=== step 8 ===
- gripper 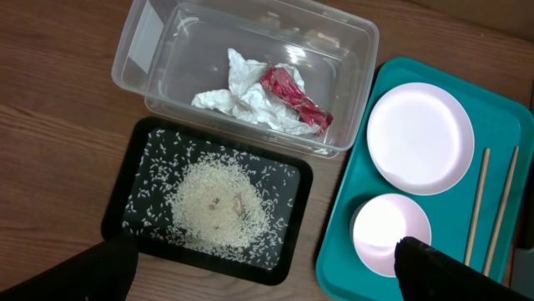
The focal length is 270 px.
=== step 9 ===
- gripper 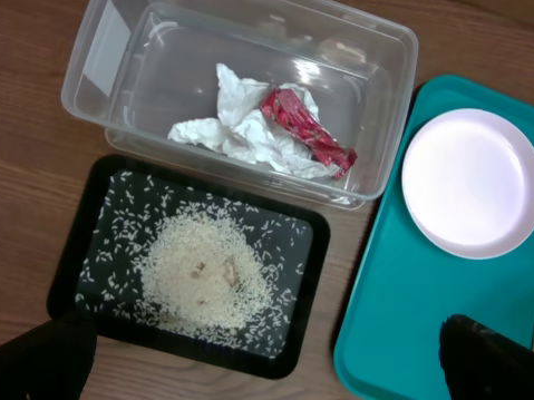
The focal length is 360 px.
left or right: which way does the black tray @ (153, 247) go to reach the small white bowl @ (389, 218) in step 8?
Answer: right
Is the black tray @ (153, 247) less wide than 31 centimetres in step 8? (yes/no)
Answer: yes
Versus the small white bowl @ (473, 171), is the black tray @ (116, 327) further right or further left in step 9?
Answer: left
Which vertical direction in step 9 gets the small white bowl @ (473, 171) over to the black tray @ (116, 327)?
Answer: down
